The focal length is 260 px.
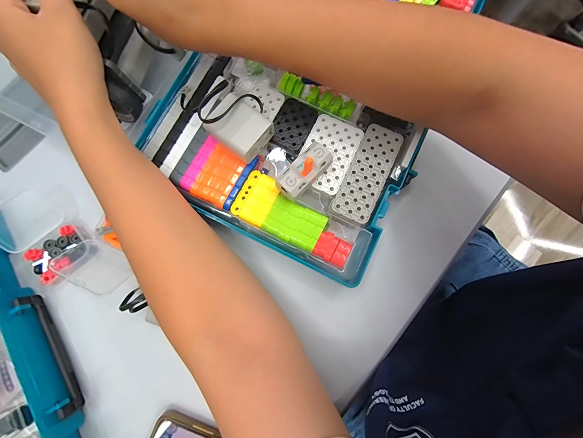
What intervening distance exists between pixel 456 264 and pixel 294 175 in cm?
31.9

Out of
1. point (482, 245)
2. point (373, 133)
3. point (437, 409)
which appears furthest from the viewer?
point (482, 245)

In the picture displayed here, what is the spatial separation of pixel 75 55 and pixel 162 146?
0.088 meters

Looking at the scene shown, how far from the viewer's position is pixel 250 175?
26.2 cm

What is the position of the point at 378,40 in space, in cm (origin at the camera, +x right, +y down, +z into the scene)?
(6.3, -12.9, 18.7)

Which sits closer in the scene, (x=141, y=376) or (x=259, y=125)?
(x=259, y=125)

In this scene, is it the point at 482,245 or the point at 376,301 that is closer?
the point at 376,301

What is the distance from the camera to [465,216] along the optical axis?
0.283 m

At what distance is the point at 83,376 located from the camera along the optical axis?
10.25 inches

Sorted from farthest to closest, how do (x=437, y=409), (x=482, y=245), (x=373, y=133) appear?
(x=482, y=245), (x=373, y=133), (x=437, y=409)

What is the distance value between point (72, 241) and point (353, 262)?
29.0 centimetres

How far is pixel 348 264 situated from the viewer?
0.243m

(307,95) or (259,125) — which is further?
(307,95)

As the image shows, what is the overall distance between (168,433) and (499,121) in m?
0.384

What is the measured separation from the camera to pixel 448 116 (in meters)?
0.210

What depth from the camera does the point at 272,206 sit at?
0.825 feet

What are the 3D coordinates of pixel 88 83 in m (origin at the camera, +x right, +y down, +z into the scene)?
(-0.155, -0.104, 0.198)

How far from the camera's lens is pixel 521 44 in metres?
0.171

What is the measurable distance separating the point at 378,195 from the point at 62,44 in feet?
0.916

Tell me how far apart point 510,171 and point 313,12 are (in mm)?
195

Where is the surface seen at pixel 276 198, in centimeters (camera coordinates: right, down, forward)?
(-1.5, -2.0, 25.4)

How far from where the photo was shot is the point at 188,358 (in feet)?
0.673

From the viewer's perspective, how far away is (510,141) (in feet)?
0.611
